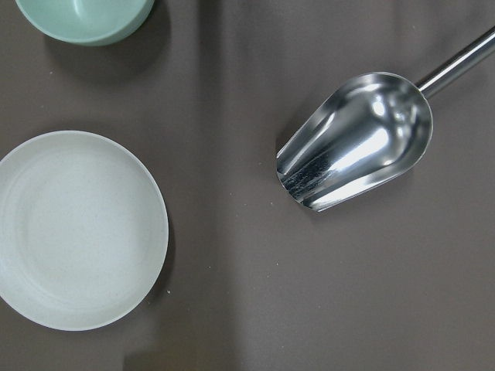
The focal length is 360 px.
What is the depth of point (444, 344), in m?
0.365
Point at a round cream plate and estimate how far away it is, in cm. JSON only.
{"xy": [78, 229], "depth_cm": 37.3}
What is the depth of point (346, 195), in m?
0.349
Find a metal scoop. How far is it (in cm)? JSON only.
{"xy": [355, 143], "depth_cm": 33.9}
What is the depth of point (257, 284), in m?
0.370
